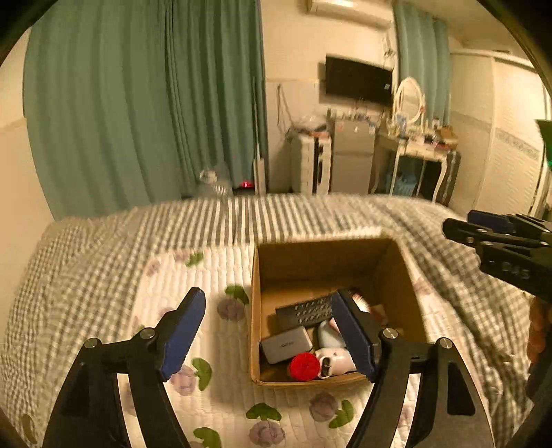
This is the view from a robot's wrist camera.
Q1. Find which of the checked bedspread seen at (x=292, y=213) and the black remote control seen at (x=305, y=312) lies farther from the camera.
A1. The checked bedspread.

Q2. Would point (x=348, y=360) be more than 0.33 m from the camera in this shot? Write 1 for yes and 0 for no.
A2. 0

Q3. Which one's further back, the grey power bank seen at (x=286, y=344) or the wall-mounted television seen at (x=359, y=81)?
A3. The wall-mounted television.

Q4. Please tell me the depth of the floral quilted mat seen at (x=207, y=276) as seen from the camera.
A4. Around 0.381 m.

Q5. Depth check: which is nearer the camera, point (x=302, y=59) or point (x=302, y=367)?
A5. Point (x=302, y=367).

